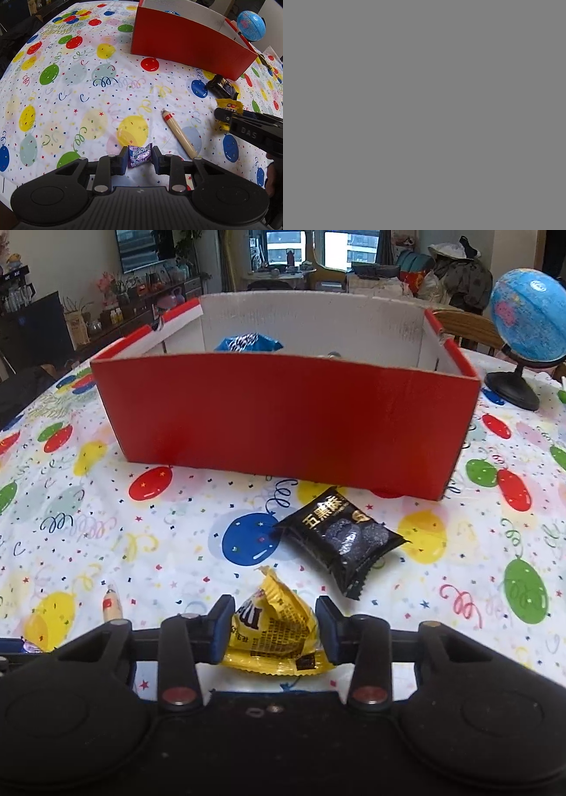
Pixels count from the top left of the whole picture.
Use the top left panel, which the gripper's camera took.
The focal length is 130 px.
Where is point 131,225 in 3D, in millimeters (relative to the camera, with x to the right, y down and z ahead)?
(-3, 40, 37)

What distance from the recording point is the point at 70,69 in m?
0.213

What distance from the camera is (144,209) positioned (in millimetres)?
47

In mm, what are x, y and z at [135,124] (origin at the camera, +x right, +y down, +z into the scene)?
(-7, 8, 188)

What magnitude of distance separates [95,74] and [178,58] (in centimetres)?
16.8

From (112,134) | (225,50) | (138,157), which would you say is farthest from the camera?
(225,50)

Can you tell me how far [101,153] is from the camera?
0.163m

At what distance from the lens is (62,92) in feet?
0.626

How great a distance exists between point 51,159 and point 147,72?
0.705ft

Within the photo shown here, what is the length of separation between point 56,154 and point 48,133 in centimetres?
3.4

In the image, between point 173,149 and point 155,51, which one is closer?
point 173,149

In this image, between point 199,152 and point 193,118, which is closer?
point 199,152

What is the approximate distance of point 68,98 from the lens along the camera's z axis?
0.189 m

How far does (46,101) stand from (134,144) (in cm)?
16.2

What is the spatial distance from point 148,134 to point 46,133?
0.496 feet

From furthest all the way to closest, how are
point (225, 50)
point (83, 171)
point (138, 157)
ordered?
point (225, 50) → point (138, 157) → point (83, 171)

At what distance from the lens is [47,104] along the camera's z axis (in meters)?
0.178

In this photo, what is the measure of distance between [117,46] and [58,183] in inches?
10.82

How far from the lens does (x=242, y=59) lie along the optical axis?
204 mm

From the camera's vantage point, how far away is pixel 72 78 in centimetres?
20.5

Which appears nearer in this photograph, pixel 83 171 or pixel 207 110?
pixel 83 171

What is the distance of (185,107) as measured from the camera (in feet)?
0.704

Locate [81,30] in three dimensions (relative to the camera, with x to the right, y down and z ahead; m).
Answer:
(-0.160, -0.238, 0.273)
